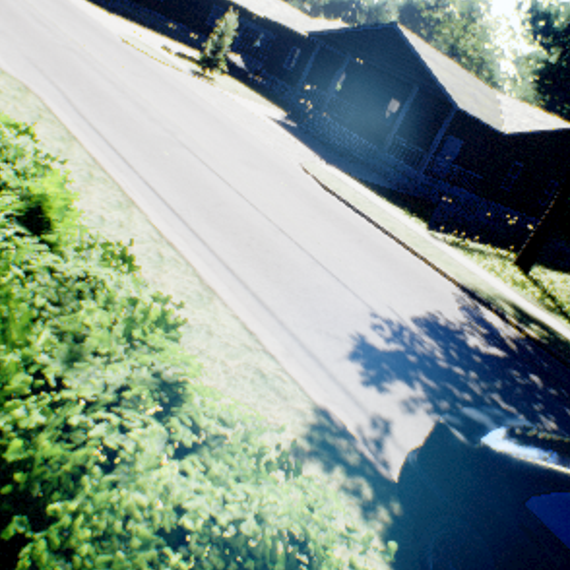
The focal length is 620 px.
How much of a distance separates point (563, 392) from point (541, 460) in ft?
24.9

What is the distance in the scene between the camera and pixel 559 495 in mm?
4958

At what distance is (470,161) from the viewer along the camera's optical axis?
101ft

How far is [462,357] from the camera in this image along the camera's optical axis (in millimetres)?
11151

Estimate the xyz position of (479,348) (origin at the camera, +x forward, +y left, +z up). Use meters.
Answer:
(12.11, -3.89, -1.21)

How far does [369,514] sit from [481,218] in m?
18.6

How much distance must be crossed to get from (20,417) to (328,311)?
7693 mm

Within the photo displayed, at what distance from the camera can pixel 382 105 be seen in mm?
35205

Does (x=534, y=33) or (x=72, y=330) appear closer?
(x=72, y=330)

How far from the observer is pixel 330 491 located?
2985 mm

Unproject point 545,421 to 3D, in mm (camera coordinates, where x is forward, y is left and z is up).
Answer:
(10181, -4350, -2229)

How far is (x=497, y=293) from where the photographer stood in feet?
55.2

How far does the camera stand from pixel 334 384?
26.7 feet

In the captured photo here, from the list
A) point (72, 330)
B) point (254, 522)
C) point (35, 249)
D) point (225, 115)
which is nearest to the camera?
point (254, 522)

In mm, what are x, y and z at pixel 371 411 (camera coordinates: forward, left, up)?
(7907, -1117, -1542)

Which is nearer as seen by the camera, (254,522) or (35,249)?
(254,522)

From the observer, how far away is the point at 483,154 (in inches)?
1192

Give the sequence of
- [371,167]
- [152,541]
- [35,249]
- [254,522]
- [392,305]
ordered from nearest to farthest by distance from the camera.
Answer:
[152,541]
[254,522]
[35,249]
[392,305]
[371,167]

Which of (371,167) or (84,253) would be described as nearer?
(84,253)

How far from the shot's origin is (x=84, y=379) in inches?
123

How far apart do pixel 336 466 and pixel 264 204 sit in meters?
8.96

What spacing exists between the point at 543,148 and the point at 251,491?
3388 cm

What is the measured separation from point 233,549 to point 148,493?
1.33 feet
